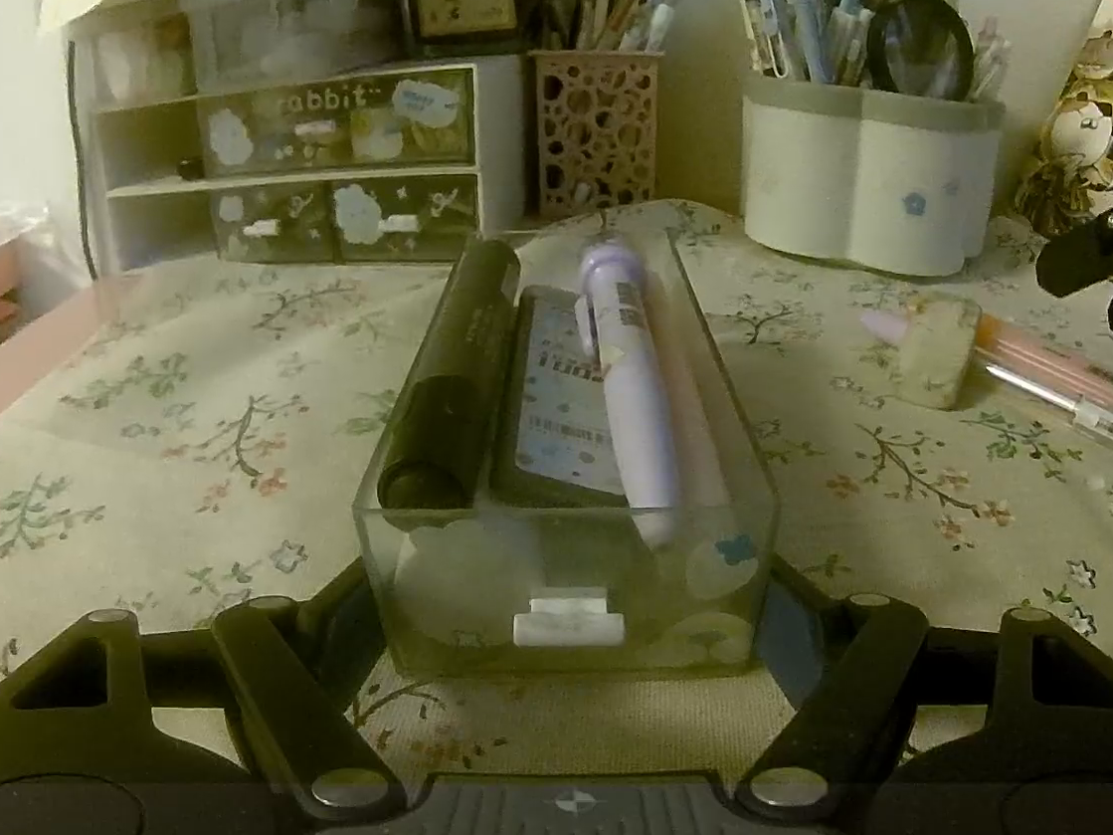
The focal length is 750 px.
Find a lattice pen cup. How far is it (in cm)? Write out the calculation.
Position in the image: (595, 99)
Edge pixels: (538, 135), (656, 135)
Size in pixels = 656 - 538 = 118 px
Real size ≈ 6.7 cm
Depth = focal length × real size / size in pixels = 750 × 6.7 / 118 = 42.6 cm
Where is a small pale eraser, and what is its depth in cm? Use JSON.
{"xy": [932, 359], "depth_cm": 23.2}
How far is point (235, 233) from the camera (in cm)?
34.6
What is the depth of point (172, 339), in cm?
27.7
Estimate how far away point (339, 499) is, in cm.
18.7
